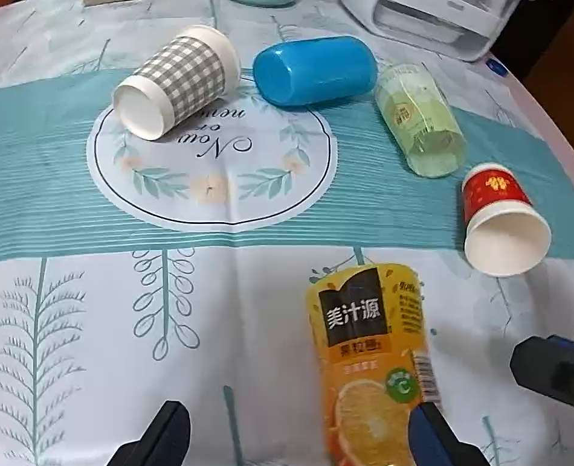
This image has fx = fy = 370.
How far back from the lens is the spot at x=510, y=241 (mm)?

263 millimetres.

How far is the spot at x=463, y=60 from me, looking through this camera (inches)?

22.5 inches.

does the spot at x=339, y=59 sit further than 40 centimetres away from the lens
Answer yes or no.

No.

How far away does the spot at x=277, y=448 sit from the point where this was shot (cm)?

16.7 centimetres.

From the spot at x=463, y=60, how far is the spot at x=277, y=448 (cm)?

67.6 centimetres.

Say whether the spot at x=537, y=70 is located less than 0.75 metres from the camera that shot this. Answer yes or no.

No.

